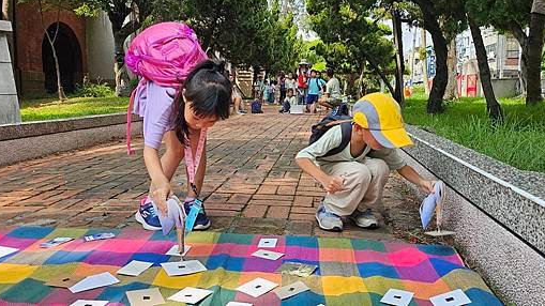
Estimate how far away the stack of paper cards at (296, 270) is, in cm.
232.8
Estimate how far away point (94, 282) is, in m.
2.119
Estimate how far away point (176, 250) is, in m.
2.520
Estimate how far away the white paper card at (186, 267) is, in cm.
229.5
